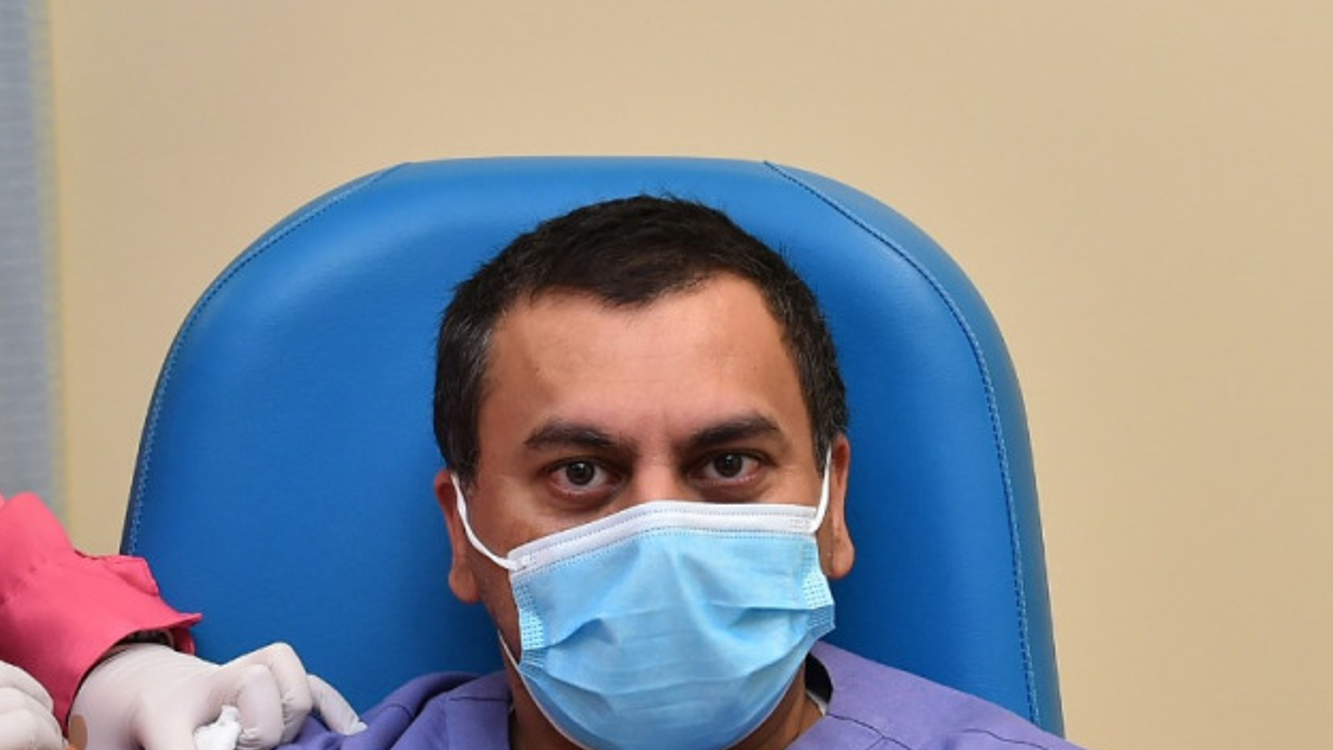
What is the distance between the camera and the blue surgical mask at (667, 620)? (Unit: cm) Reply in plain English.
In camera coordinates, the blue surgical mask at (667, 620) has a depth of 141.8 cm.

